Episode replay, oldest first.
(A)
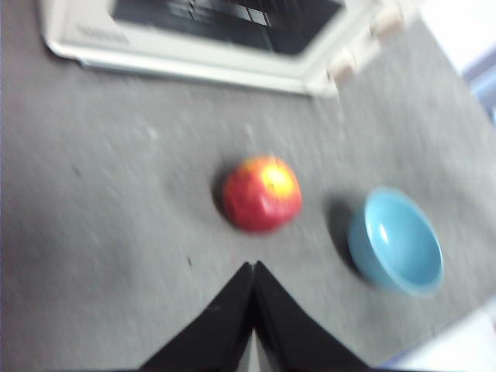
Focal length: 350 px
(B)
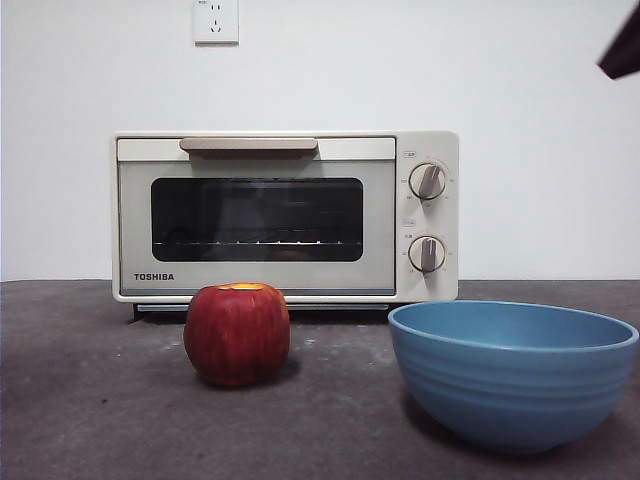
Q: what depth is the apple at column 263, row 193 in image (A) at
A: Seen from the camera, the apple at column 263, row 193 in image (A) lies at a depth of 0.321 metres.
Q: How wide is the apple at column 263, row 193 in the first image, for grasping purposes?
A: In reality, the apple at column 263, row 193 in the first image is 0.078 metres wide.
